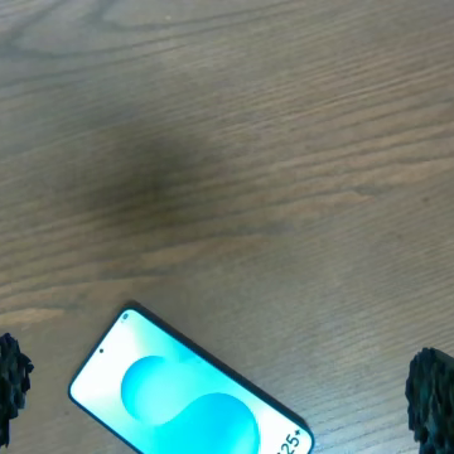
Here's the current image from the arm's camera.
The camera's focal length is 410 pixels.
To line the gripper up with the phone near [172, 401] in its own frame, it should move 2.9 centimeters left and 15.3 centimeters down.
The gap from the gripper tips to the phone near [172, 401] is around 19.9 centimeters.
